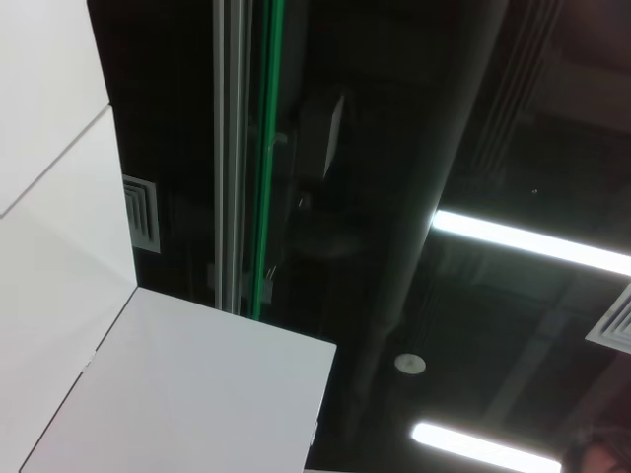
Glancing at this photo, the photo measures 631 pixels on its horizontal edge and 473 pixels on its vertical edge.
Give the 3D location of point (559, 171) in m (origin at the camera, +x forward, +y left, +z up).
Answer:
(2.022, -0.836, 0.225)

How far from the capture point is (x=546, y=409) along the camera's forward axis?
3.185 metres

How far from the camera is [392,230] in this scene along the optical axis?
2.372 m

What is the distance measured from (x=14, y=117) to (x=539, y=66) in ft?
5.068

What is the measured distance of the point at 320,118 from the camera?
6.662 feet

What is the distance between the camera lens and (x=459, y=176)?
2117mm

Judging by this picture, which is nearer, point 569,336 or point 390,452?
point 569,336

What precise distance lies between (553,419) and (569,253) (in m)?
1.359

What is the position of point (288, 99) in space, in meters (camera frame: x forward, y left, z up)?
(1.996, 0.068, 0.466)

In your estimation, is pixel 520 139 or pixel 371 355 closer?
pixel 520 139

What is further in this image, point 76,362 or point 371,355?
point 371,355

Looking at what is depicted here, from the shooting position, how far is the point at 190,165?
230.1 cm

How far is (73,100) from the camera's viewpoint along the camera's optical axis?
2.347ft

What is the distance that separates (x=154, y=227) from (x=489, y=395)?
6.377 ft

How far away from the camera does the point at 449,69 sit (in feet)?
5.971

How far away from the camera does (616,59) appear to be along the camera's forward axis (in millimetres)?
1698

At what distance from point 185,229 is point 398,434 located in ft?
6.649

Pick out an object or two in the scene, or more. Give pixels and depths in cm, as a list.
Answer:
- vent grille (141, 213): 257.8 cm
